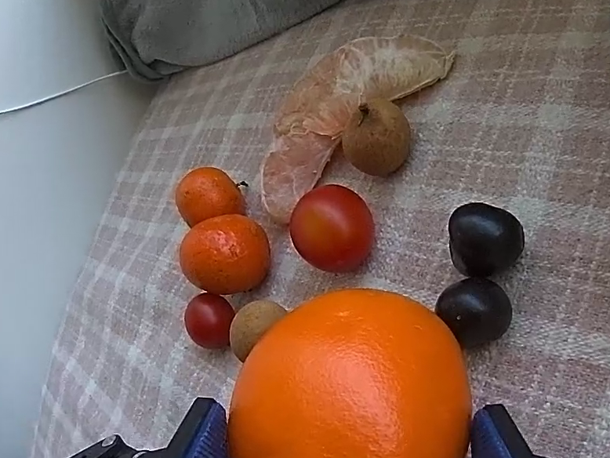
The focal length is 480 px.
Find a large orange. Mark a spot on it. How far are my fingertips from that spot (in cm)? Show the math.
Where the fingertips would meet: pixel (348, 421), depth: about 12.9 cm
Large orange: pixel (351, 402), depth: about 10.1 cm
Ahead = object depth - fingertip depth = 10.1 - 12.9 = -2.8 cm
Right of the fingertips: about 0.0 cm
Down from the fingertips: about -1.2 cm
Distance = sqrt(ahead^2 + right^2 + down^2) = sqrt((-2.8)^2 + 0.0^2 + (-1.2)^2) = 3.0 cm
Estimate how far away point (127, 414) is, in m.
0.25
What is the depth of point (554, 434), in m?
0.12
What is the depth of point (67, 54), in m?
0.34
